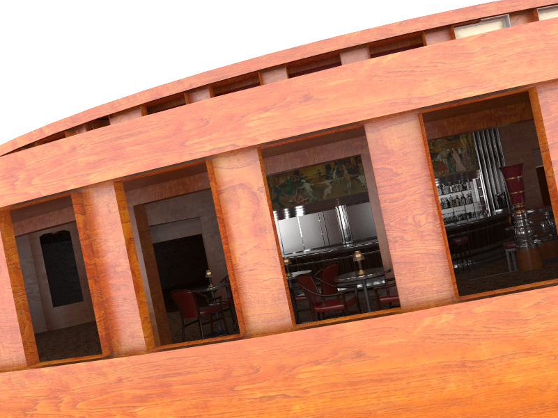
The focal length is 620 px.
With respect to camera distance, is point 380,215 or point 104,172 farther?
point 380,215

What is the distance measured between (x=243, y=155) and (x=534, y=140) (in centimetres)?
1369

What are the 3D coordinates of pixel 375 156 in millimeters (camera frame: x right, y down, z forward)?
(745, -410, 4840)

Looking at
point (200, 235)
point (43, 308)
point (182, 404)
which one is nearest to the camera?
point (182, 404)

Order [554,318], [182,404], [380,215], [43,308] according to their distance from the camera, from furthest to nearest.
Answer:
[43,308] → [380,215] → [182,404] → [554,318]

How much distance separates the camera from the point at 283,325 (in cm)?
496

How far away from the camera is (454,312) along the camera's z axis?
456cm

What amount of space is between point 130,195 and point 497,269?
8.34 m

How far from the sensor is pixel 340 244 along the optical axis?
54.2 feet

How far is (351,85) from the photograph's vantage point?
15.2 ft

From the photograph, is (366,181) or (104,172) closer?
(104,172)

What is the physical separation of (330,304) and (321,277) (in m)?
1.06

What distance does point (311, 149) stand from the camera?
24.2 ft

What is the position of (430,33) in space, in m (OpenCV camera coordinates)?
(1.81, -2.10, 7.52)

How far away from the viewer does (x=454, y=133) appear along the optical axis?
722cm

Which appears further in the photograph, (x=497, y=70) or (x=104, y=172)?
(x=104, y=172)

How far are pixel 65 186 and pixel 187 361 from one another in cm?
180

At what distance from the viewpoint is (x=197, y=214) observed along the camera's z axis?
1633cm

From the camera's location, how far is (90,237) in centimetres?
535

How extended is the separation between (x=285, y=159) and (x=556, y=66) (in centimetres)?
350

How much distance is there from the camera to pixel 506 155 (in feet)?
54.7

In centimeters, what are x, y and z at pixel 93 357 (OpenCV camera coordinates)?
(-160, 129, 526)

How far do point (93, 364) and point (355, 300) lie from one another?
308 cm
